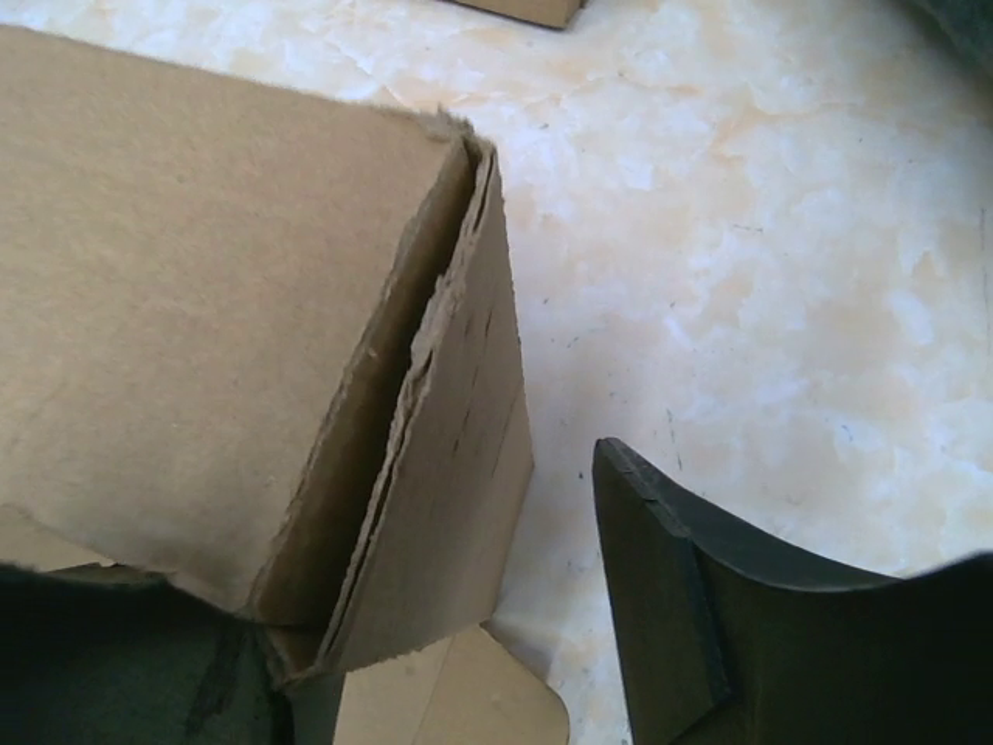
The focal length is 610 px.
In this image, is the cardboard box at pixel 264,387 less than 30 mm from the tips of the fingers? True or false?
False
